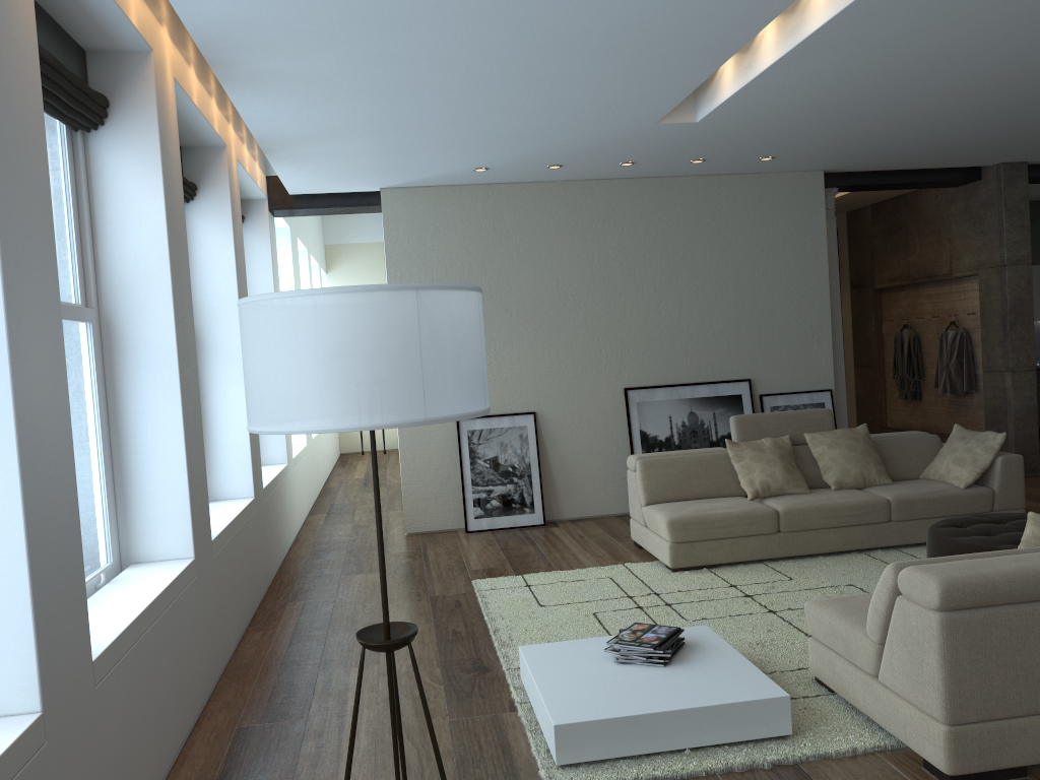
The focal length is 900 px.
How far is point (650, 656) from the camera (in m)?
3.910
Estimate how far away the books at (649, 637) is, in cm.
392.4
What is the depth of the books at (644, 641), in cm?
392.5
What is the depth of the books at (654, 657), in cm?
391.6
